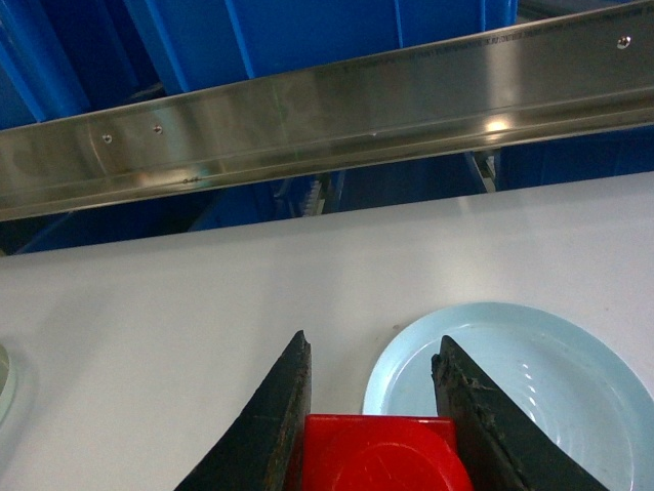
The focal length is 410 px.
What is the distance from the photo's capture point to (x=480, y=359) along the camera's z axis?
308 mm

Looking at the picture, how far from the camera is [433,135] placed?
0.380 m

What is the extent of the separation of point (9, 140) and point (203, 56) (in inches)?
9.08

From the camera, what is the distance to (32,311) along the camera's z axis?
1.595ft

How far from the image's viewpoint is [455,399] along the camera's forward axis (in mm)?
80

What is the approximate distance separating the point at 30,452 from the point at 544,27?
0.541 meters

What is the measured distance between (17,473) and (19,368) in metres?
0.123

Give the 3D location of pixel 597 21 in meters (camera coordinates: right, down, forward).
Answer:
(0.204, -0.170, 0.307)

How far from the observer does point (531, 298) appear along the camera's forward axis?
34.3 cm

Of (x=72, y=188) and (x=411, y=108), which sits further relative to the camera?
(x=72, y=188)

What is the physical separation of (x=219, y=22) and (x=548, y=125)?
0.980ft

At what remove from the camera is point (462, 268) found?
0.386 m

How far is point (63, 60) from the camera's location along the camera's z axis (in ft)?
1.332

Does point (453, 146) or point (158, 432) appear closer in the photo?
point (158, 432)

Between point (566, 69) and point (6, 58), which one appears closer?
point (566, 69)

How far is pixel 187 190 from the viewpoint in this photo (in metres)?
0.443

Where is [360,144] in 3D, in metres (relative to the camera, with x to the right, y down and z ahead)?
(0.032, -0.097, 0.391)
